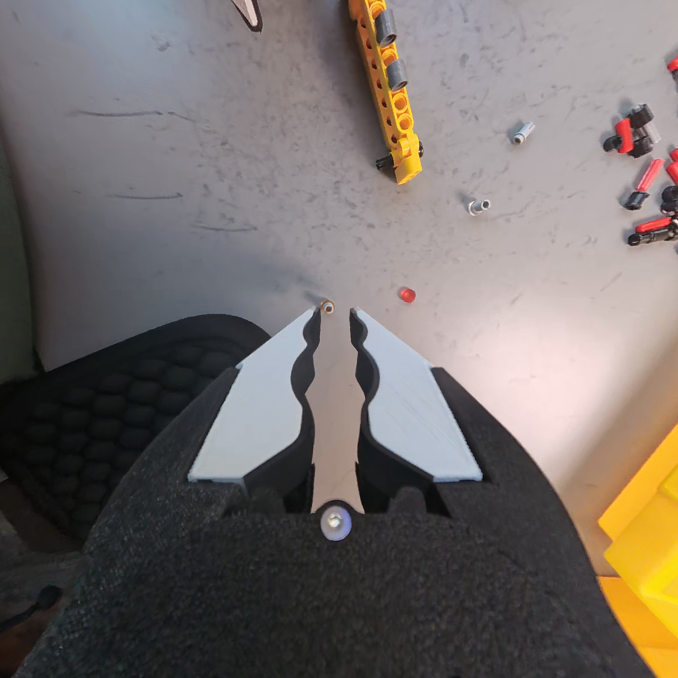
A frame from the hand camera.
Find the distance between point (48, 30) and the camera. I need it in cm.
roughly 12.9 centimeters
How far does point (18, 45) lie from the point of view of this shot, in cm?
roughly 13.0 centimeters
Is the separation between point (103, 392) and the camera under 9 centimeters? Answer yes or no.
no
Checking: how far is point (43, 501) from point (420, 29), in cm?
roughly 33.4 centimeters
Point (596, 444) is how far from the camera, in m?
roughly 0.209 meters
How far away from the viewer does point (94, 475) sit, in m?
roughly 0.172 meters
